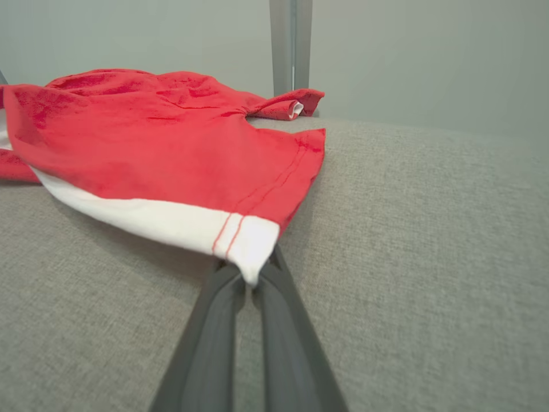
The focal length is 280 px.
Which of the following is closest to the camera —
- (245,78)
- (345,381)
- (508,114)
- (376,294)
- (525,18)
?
(345,381)

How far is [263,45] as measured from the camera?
0.539 m

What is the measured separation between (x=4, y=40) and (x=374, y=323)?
1184 millimetres

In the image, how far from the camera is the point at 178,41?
58.0 centimetres

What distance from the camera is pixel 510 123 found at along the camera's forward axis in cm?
50.0

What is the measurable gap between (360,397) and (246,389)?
3.9 centimetres

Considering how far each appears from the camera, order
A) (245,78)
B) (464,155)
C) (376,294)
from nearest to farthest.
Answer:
(376,294) → (464,155) → (245,78)

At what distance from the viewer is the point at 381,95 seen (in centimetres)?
54.2

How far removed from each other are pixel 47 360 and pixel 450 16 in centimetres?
59.4

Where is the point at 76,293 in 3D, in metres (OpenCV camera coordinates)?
(-0.097, 0.044, 0.128)

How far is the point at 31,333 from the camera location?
0.114m

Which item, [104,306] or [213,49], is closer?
[104,306]

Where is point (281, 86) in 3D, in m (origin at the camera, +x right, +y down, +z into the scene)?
(0.014, -0.243, 0.584)

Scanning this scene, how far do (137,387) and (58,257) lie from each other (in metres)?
0.091

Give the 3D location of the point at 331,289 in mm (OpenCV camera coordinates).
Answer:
(25, 37, 130)

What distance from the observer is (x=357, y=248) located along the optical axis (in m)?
0.147

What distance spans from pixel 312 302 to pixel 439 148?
0.557ft

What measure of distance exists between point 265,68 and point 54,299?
1.811ft

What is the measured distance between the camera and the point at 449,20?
1.449 ft

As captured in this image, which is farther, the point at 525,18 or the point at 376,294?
the point at 525,18

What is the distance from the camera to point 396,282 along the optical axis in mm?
133

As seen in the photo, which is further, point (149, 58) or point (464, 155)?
point (149, 58)

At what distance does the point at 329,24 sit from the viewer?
0.495 metres
